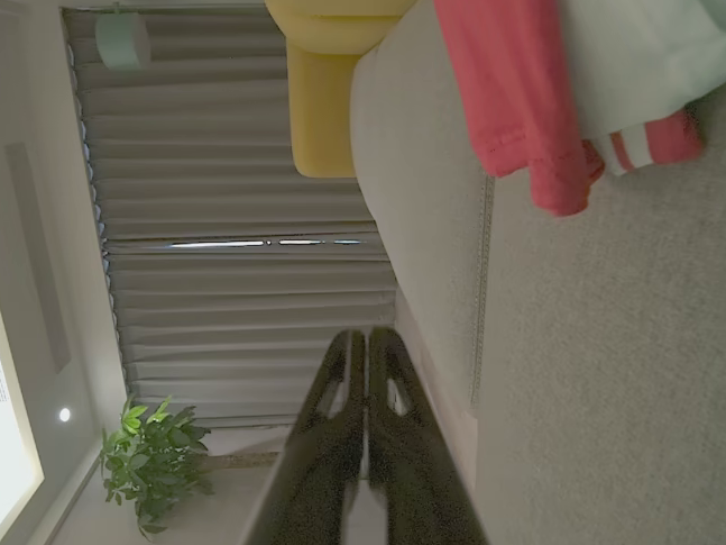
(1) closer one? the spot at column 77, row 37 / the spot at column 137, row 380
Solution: spot at column 77, row 37
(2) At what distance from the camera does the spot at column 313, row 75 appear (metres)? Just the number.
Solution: 2.65
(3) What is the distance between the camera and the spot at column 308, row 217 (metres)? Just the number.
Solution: 3.80
